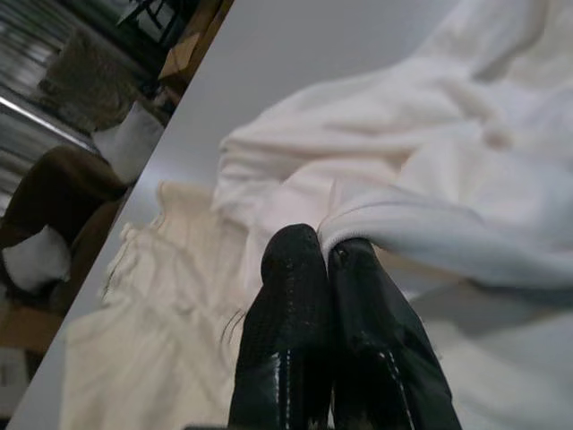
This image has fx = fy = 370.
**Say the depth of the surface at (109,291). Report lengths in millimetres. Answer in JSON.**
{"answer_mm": 401}

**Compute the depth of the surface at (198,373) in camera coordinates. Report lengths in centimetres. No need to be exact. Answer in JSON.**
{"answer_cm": 26}

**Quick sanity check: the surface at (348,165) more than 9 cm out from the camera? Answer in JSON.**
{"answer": true}

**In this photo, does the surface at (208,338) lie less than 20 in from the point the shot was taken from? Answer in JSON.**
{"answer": true}

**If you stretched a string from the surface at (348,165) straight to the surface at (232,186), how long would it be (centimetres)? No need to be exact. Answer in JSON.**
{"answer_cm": 13}

